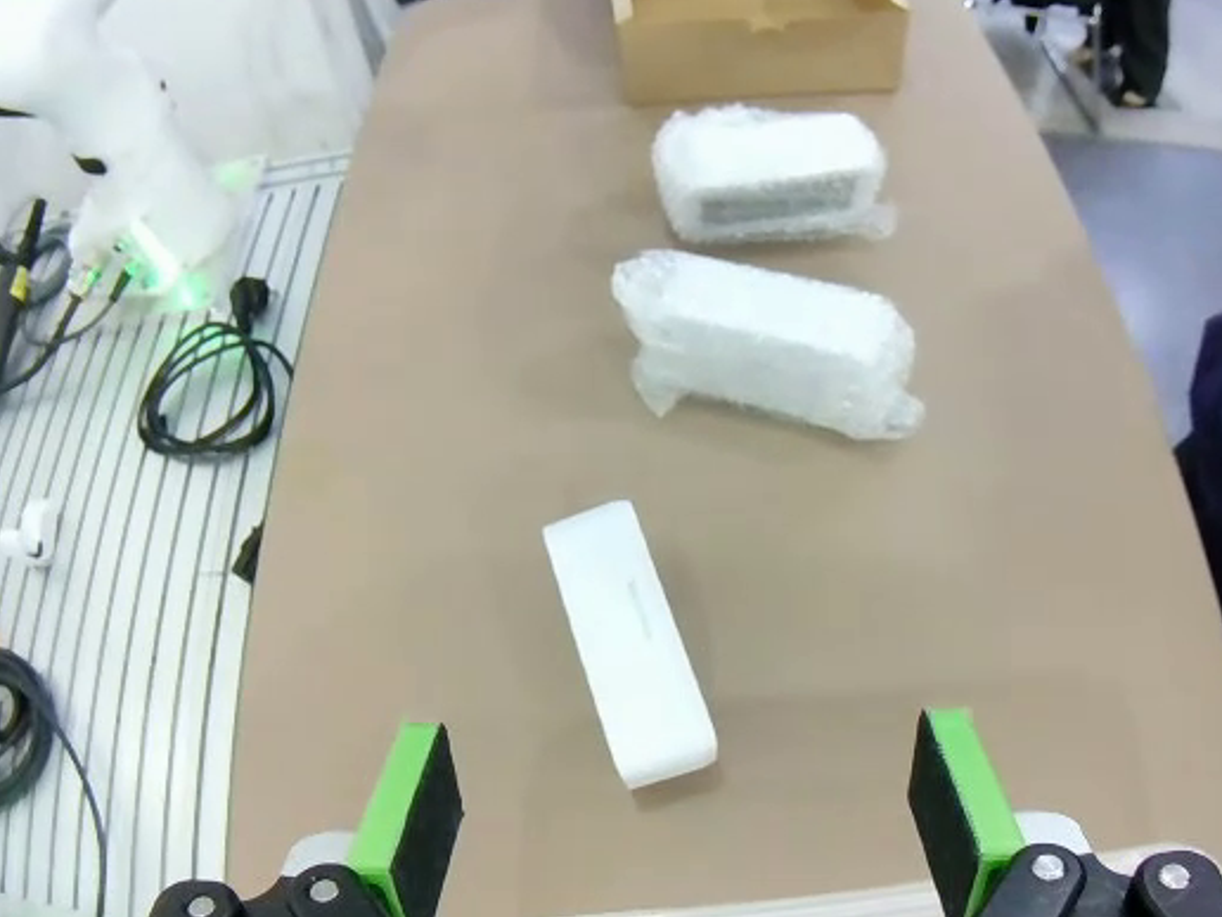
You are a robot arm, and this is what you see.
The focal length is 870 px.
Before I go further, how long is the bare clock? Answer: 139 millimetres
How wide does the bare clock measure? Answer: 47 millimetres
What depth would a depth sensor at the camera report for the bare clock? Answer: 397 millimetres
